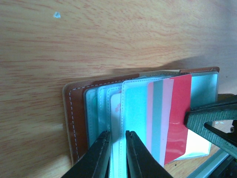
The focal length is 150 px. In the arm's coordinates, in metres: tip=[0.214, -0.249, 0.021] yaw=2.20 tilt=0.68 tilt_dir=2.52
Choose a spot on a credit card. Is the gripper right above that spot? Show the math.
Credit card: at (174, 118)
Spot straight below the gripper: (117, 138)
Gap right in the image: about 0.060 m
Gap up in the image: about -0.001 m
Image right, in the arm's axes = (cos(yaw), sin(yaw)) = (cos(2.20), sin(2.20)) = (-0.589, 0.808)
Image up, in the arm's axes = (-sin(yaw), cos(yaw)) = (-0.808, -0.589)
Move = gap right * image right + gap up * image up = 0.060 * (-0.589, 0.808) + (-0.001) * (-0.808, -0.589) = (-0.035, 0.049) m
Goal = tip + move = (0.214, -0.249) + (-0.035, 0.049) = (0.179, -0.200) m
Distance to move = sqrt((-0.035)^2 + 0.049^2) = 0.060 m
Lined up (within 0.02 m)? 0.060 >= 0.02, so no
